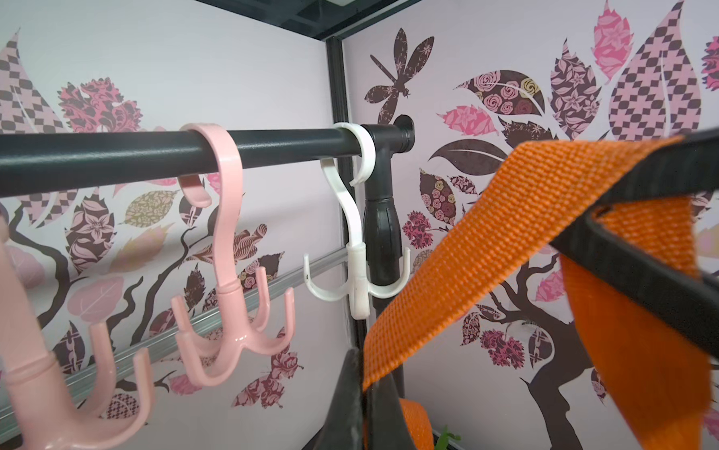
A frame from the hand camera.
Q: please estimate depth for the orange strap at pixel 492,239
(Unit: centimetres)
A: 7.5cm
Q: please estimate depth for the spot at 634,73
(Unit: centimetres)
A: 38.2cm
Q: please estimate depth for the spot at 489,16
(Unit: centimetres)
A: 48.2cm
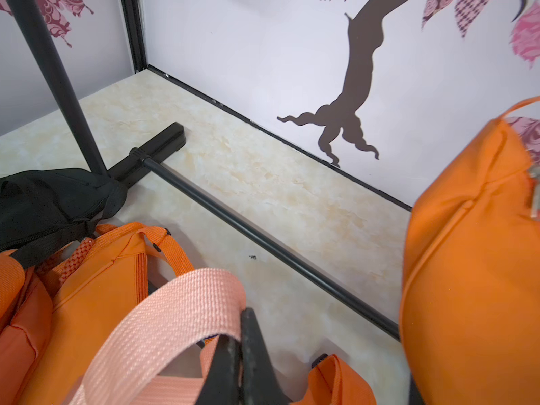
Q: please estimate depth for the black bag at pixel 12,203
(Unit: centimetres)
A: 28.0cm
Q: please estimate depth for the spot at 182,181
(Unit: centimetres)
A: 41.0cm
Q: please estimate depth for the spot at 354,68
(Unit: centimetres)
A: 46.6cm
